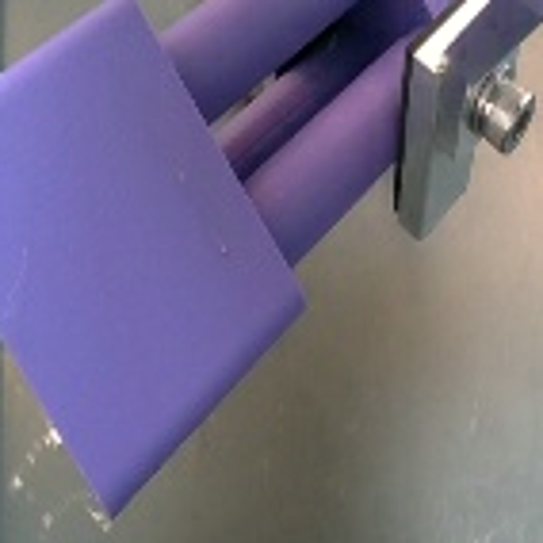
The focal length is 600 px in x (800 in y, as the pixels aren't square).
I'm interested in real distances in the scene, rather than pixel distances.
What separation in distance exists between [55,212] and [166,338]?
24 mm

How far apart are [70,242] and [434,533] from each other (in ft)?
0.48

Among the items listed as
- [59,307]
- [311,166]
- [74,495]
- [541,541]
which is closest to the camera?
[59,307]

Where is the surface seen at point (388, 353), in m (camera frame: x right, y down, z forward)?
(0.045, 0.024, 0.229)

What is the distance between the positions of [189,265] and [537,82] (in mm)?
245

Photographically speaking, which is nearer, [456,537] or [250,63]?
[250,63]

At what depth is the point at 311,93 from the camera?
0.470 ft

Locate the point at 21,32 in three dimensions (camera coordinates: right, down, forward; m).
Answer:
(-0.141, -0.102, 0.348)

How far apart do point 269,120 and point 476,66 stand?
50 mm

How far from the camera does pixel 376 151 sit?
12.8cm

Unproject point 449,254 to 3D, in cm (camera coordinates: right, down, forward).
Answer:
(7.5, -0.5, 24.6)

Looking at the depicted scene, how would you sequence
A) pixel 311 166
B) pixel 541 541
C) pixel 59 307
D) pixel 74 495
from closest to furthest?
1. pixel 59 307
2. pixel 311 166
3. pixel 541 541
4. pixel 74 495

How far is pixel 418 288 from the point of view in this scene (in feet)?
0.79

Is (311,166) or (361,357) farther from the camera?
(361,357)

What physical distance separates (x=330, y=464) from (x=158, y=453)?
12.2 cm

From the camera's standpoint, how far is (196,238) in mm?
106

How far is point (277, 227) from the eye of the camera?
4.61 inches

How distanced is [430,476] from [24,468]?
14.5cm

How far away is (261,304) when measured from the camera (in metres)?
0.11

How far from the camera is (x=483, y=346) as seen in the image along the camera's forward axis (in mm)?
225

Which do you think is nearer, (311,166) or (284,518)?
(311,166)

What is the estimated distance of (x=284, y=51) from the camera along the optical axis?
12.8 cm

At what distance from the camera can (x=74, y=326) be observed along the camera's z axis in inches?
3.95
